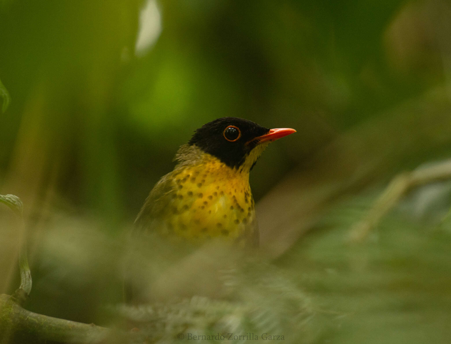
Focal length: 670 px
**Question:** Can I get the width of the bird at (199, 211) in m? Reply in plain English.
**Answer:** Looks like 0.059 m.

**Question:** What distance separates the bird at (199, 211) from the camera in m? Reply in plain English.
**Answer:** I'd say 0.328 m.

